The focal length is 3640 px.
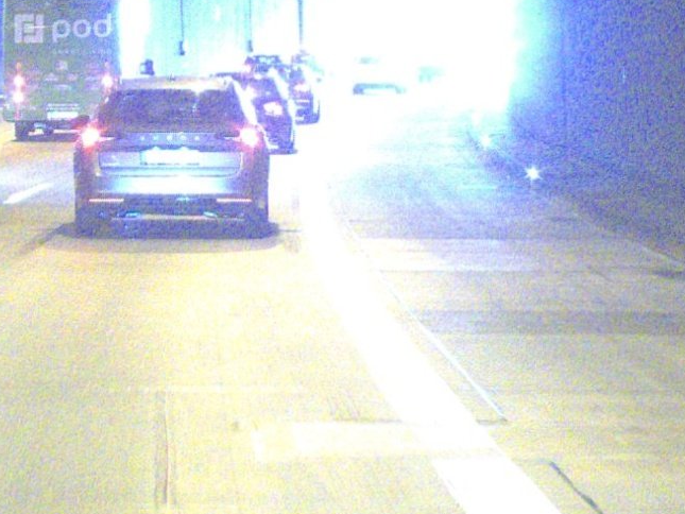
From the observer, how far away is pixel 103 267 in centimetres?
2812

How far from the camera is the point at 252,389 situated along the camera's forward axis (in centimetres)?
1747

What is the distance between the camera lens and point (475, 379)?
59.6 feet

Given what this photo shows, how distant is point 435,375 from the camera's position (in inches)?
729

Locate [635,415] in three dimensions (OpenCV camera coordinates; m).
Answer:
(1.31, 0.71, 16.43)

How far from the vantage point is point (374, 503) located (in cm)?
1295

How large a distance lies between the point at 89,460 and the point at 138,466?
33 cm

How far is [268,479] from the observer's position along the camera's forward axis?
13688 mm

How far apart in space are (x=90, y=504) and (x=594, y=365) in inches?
263

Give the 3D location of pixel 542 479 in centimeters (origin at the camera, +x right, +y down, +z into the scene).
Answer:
(75, 84, 1389)

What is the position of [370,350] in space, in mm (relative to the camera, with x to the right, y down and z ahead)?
(153, 509, 19991)

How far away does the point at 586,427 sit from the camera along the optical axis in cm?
1583

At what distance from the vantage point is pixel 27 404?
1670cm

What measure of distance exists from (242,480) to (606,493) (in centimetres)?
138

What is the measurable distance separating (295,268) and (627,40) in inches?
841

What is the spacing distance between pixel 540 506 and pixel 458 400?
13.5 ft

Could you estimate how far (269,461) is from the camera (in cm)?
1437
